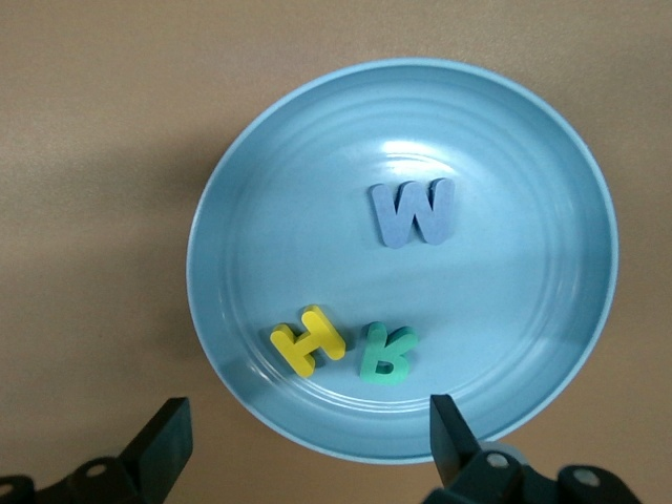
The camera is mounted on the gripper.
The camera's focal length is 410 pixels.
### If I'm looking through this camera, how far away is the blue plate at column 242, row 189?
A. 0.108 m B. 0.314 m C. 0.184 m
C. 0.184 m

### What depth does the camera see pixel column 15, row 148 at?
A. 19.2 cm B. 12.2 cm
A. 19.2 cm

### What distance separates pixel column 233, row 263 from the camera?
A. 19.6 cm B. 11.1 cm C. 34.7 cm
A. 19.6 cm

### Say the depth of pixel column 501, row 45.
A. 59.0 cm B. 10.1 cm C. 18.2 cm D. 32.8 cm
C. 18.2 cm

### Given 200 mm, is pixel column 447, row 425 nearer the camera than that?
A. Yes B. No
A. Yes

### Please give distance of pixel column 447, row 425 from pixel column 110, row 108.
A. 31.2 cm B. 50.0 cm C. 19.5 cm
C. 19.5 cm

